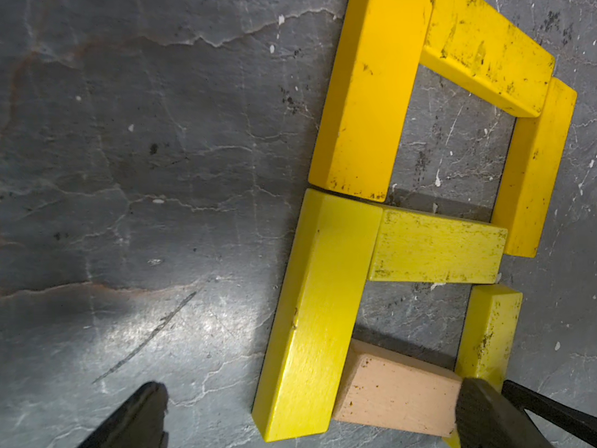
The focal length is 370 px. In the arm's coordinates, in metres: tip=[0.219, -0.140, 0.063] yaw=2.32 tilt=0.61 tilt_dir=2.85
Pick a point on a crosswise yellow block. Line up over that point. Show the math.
Crosswise yellow block: pixel (540, 136)
Spot straight below the gripper: (240, 319)
Gap right in the image ≈ 0.162 m
Gap up in the image ≈ 0.062 m
Image right, in the arm's axes = (cos(yaw), sin(yaw)) = (cos(2.32), sin(2.32)) = (-0.681, 0.732)
Image up, in the arm's axes = (-sin(yaw), cos(yaw)) = (-0.732, -0.681)
Move = gap right · image right + gap up · image up = 0.162 · (-0.681, 0.732) + 0.062 · (-0.732, -0.681) = (-0.156, 0.076) m
Goal = tip + move = (0.219, -0.140) + (-0.156, 0.076) = (0.063, -0.064) m
Length of the move = √((-0.156)² + 0.076²) = 0.174 m
Lined up before the move (within 0.02 m)? 0.174 ≥ 0.02, so no
